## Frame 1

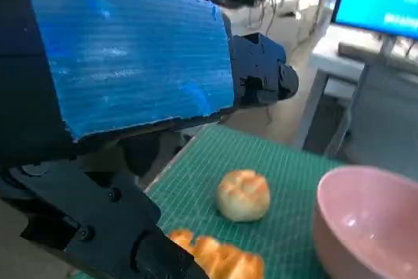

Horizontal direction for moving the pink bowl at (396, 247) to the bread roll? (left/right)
left

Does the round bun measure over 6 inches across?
no

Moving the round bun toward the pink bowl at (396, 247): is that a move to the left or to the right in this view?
right

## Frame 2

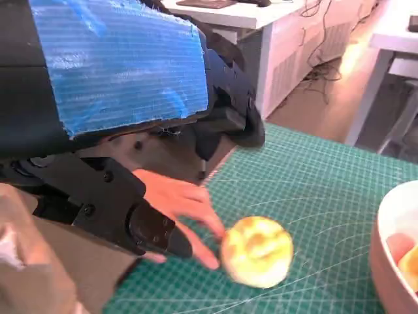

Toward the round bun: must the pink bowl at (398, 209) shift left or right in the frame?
left

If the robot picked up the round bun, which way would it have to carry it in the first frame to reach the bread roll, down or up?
down

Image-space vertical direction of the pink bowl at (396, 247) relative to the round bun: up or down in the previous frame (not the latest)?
down

